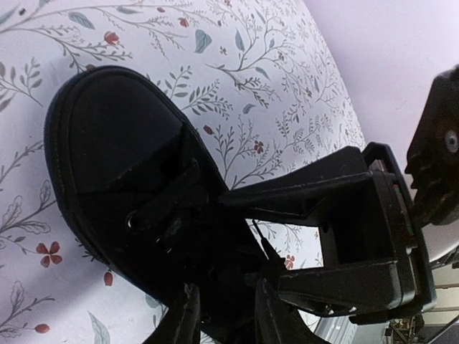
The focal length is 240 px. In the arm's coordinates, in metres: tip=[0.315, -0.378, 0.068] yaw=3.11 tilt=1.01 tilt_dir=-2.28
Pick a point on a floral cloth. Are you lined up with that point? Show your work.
Floral cloth: pixel (246, 66)
Spot straight below the gripper: (156, 272)
Error right in the picture ≈ 0.087 m
Error up in the picture ≈ 0.196 m
Picture right, in the arm's axes = (cos(yaw), sin(yaw)) = (cos(3.11), sin(3.11)) = (-1.000, 0.032)
Picture up, in the arm's axes = (-sin(yaw), cos(yaw)) = (-0.032, -1.000)
Move = error right · picture right + error up · picture up = 0.087 · (-1.000, 0.032) + 0.196 · (-0.032, -1.000) = (-0.093, -0.193) m
Target = tip + move = (0.315, -0.378) + (-0.093, -0.193) = (0.222, -0.571) m
Length of the move = √((-0.093)² + (-0.193)²) = 0.214 m
Lined up (within 0.02 m)? 0.214 ≥ 0.02, so no
